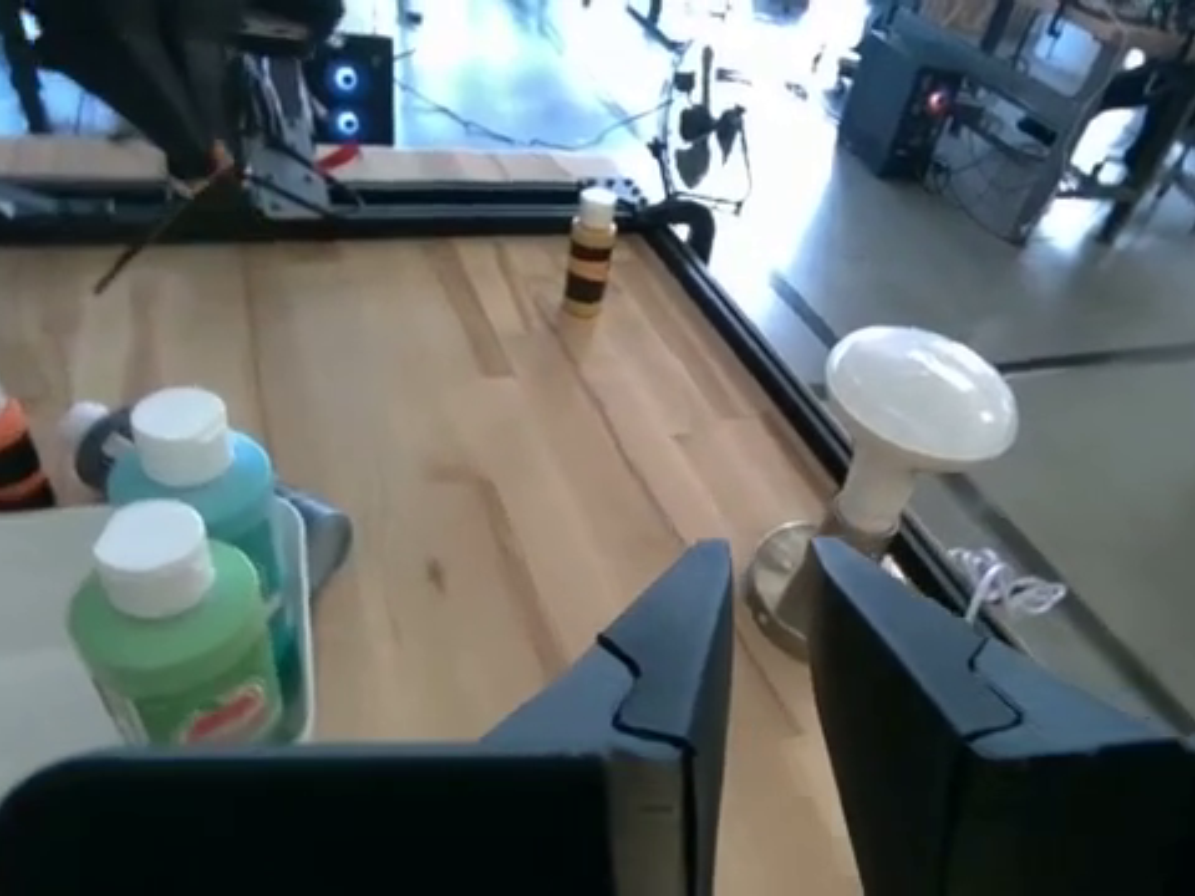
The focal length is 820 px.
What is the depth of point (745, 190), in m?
3.021
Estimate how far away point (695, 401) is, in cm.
61.2
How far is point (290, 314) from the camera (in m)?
0.584
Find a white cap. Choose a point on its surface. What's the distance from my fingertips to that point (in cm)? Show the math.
Where the fingertips would meet: at (787, 579), depth ≈ 10.9 cm
White cap: at (150, 548), depth ≈ 22.5 cm
Forward = object depth - fingertip depth = 22.5 - 10.9 = 11.6 cm
Right of the fingertips ≈ -16.6 cm
Down from the fingertips ≈ 1.2 cm
Distance = √(forward² + right² + down²) = √(11.6² + (-16.6)² + 1.2²) = 20.3 cm
